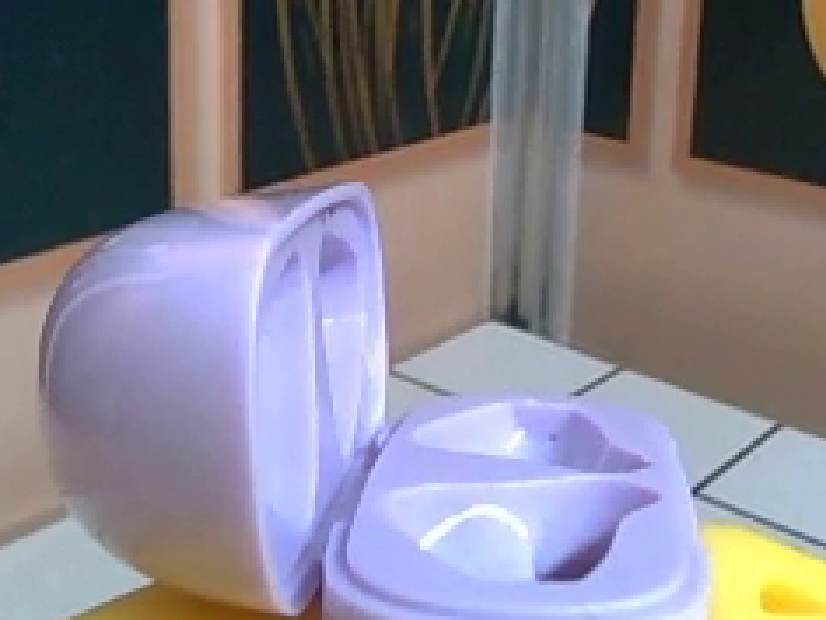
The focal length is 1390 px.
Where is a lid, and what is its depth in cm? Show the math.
Location: (215, 359)
Endpoints: (203, 213), (229, 601)
Apparent size = √((229 − 203)² + (601 − 213)²) = 389 px
Real size ≈ 2.0 cm
Depth = focal length × real size ÷ apparent size = 1390 × 2.0 ÷ 389 = 7.1 cm
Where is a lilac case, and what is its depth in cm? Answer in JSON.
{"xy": [495, 551], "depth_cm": 7.3}
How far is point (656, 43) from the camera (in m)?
0.836
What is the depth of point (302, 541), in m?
0.072
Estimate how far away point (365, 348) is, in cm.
9.0
